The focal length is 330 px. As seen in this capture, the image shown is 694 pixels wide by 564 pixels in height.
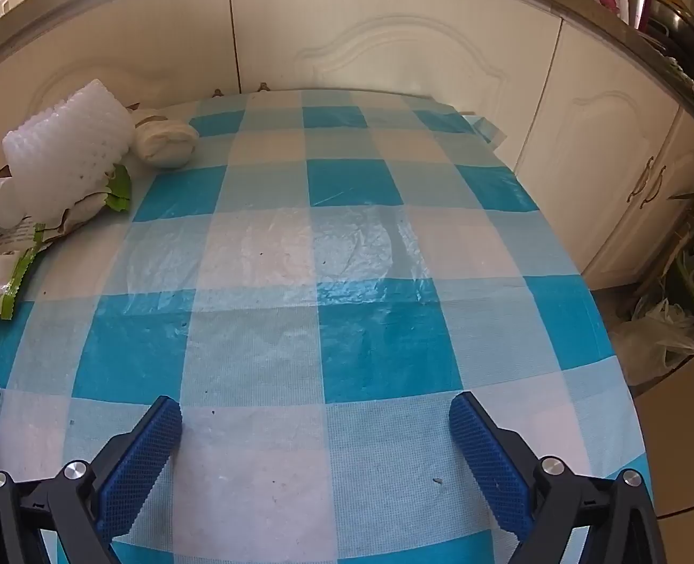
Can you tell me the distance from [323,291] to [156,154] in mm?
145

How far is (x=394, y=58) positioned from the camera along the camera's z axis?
31.5 centimetres

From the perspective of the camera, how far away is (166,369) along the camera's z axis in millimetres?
113

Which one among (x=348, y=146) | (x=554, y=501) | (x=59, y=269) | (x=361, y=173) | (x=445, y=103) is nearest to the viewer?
(x=554, y=501)

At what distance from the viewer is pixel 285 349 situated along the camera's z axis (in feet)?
0.408

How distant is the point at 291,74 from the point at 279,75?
0.013 metres

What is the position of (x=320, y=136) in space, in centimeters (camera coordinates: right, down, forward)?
(-1.9, -11.7, 24.5)

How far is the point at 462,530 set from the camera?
0.273ft

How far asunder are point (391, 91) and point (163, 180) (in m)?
0.285

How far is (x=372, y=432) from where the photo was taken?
0.106m

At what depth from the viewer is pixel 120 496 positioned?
0.179 ft

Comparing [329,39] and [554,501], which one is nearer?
[554,501]

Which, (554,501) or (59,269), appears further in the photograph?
(59,269)

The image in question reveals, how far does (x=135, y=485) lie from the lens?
6.3 centimetres

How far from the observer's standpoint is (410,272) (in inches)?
6.11

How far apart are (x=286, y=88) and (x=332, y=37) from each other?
0.082 m

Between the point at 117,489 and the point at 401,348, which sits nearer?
the point at 117,489

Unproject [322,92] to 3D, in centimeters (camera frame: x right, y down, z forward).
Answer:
(-2.2, -20.9, 32.0)

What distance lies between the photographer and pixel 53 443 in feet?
0.269

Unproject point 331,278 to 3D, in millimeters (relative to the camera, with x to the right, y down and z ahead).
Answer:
(-7, -2, 149)

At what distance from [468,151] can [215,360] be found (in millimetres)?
250

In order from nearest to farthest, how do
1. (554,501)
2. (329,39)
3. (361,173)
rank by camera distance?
(554,501), (361,173), (329,39)
